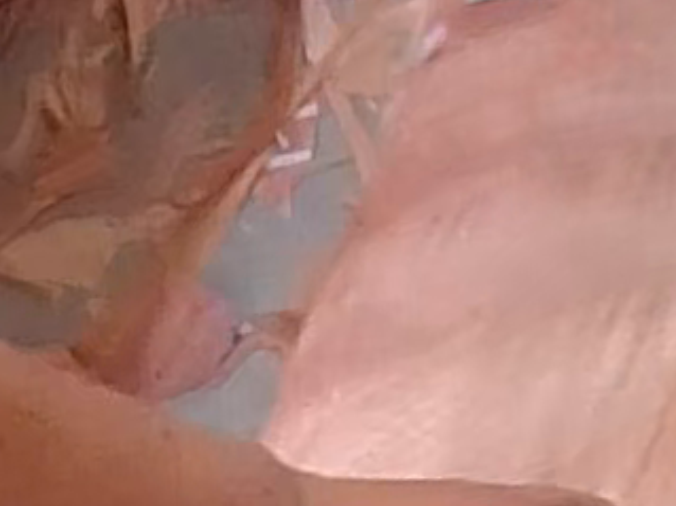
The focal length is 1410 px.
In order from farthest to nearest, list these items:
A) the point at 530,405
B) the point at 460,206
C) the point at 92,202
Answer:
1. the point at 92,202
2. the point at 460,206
3. the point at 530,405

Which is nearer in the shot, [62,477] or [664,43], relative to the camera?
[62,477]

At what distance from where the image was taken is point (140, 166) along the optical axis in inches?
63.47

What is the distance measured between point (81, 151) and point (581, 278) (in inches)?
45.12

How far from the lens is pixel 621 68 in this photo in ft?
2.013

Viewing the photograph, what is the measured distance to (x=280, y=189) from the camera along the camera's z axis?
1.584 m

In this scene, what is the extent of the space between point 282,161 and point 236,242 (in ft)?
0.373

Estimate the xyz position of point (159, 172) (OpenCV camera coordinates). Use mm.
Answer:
(-203, -91, 1604)

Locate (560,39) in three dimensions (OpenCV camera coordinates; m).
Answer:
(0.097, -0.094, 0.630)

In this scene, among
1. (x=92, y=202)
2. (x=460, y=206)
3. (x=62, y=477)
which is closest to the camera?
(x=62, y=477)

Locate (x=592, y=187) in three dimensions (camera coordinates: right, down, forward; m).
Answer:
(0.103, -0.027, 0.582)

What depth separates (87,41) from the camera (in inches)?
67.25

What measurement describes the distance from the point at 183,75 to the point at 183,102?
46mm

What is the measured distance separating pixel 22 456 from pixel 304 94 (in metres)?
1.336

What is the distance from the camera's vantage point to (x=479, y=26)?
654 millimetres

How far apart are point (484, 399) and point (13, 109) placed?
1.218 metres

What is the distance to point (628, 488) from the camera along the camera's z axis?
507mm

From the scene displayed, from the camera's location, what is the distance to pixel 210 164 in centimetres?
161.7

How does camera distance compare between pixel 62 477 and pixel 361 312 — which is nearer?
pixel 62 477

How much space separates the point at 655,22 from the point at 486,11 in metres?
0.078

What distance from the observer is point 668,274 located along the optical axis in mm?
553

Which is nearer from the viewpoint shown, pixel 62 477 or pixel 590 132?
pixel 62 477

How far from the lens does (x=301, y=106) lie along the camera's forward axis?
5.462ft
